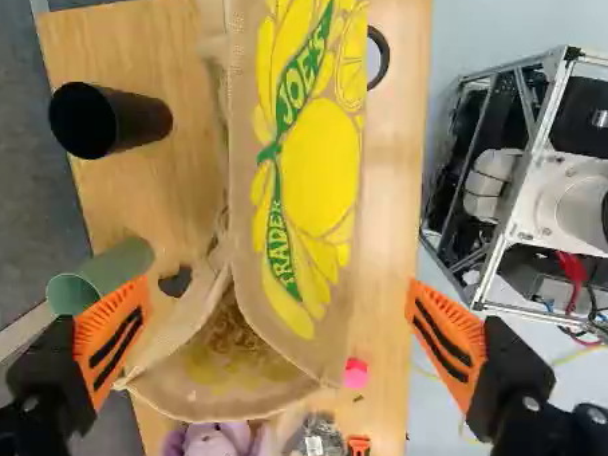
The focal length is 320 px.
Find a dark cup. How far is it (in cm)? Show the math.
Pixel: (97, 121)
Edges: (102, 155), (116, 90)
Size in pixels = sqrt((116 - 102)**2 + (155 - 90)**2) = 66 px
Actual size ~ 8.7 cm
Depth = focal length * actual size / size in pixels = 320 * 8.7 / 66 = 42.2 cm
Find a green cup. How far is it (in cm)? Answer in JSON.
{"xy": [72, 291], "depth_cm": 48.3}
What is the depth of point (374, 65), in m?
0.473
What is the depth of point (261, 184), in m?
0.285
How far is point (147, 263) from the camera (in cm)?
58.7
